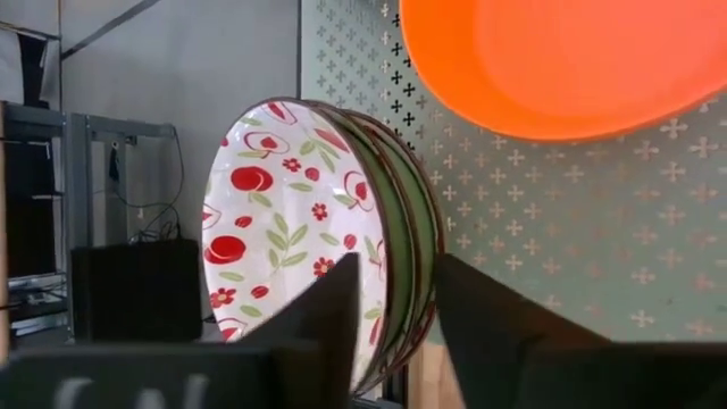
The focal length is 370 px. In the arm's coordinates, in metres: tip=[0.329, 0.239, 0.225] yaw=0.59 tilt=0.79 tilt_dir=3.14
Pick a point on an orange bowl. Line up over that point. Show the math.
Orange bowl: pixel (557, 69)
Spot straight below the gripper: (568, 245)
Gap right in the image ≈ 0.030 m (measured in the arm's xy plane; from this camera angle, the point appears left of the landing spot)
Gap up in the image ≈ 0.077 m
Image right, in the arm's axes = (cos(yaw), sin(yaw)) = (cos(0.59), sin(0.59)) = (0.831, 0.556)
Image up, in the arm's axes = (-sin(yaw), cos(yaw)) = (-0.556, 0.831)
Move = gap right * image right + gap up * image up = 0.030 * (0.831, 0.556) + 0.077 * (-0.556, 0.831) = (-0.018, 0.081) m
New position = tip + move = (0.329, 0.239) + (-0.018, 0.081) = (0.311, 0.320) m
Length of the move = sqrt((-0.018)^2 + 0.081^2) = 0.083 m
Lined up before the move (within 0.02 m)? 0.083 >= 0.02, so no
